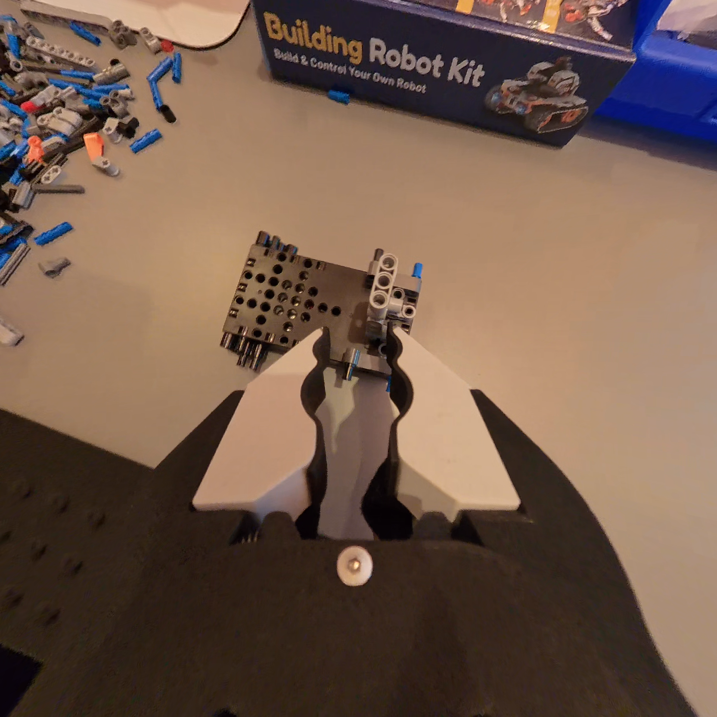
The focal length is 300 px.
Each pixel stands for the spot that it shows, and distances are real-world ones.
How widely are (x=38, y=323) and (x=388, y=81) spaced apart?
0.28 metres

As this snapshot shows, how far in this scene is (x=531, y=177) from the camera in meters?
0.21

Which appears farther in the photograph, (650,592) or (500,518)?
(650,592)

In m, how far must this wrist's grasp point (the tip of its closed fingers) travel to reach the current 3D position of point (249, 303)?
0.07

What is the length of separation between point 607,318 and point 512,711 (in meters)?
0.23

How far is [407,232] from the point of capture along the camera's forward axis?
20.9 centimetres

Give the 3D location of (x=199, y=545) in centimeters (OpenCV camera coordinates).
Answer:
(-2.9, 3.4, 5.6)

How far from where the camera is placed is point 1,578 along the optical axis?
0.506ft

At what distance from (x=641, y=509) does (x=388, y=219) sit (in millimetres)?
240

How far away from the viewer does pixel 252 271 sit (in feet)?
0.60

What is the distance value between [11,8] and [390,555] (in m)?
0.46

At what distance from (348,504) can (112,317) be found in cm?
19.4

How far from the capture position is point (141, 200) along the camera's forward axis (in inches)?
8.31

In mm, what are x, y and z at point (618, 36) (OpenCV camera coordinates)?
(142, -176, 164)

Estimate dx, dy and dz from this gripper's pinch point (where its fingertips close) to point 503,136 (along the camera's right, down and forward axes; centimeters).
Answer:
(10.6, -14.8, 6.8)

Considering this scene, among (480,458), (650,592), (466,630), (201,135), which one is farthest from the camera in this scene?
(201,135)

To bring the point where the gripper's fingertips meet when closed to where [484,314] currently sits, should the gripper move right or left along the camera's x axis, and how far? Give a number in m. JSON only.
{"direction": "right", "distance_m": 0.083}

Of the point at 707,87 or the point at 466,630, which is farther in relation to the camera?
the point at 707,87

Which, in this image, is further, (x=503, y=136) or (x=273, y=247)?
(x=503, y=136)

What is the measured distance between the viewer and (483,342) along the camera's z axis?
0.20 metres

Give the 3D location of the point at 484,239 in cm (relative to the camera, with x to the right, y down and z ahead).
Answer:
(8.7, -8.2, 20.8)

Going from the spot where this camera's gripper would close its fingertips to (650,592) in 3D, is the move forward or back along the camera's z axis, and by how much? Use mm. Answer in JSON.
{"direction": "forward", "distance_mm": 20}

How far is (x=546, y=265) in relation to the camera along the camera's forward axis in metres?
0.20

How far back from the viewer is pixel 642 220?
0.21 metres

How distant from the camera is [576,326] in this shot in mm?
198

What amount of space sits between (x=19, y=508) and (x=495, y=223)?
330mm

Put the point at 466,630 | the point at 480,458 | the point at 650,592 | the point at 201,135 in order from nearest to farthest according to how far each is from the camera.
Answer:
the point at 466,630 → the point at 480,458 → the point at 650,592 → the point at 201,135
